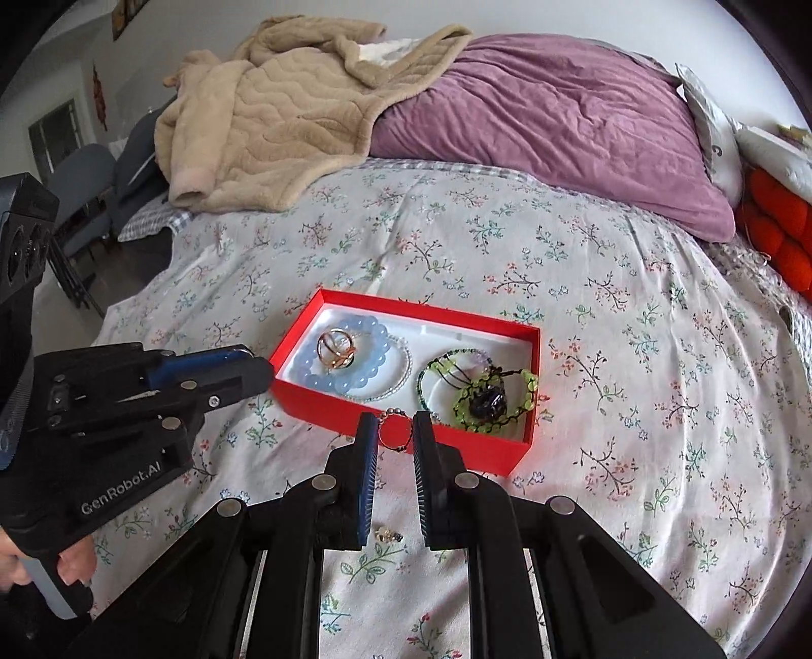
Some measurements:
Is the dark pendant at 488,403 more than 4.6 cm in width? No
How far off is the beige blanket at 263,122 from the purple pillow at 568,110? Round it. 69 cm
